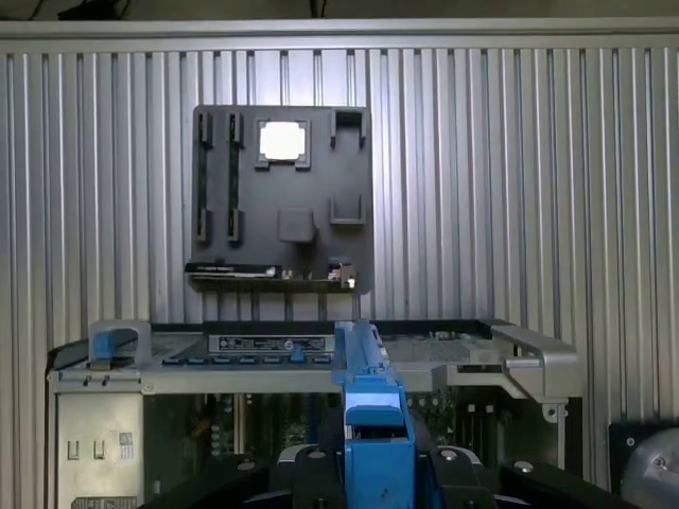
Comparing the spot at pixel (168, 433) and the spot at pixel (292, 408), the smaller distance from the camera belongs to the spot at pixel (168, 433).
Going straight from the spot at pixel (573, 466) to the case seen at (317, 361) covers 217 mm.
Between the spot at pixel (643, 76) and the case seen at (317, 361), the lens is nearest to the case seen at (317, 361).
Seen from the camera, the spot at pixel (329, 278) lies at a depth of 404 mm.
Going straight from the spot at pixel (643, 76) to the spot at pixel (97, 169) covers 658 mm.
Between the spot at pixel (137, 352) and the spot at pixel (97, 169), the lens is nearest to the spot at pixel (137, 352).
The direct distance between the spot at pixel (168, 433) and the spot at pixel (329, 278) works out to 199 mm.
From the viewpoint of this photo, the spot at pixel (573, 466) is 322 mm away.
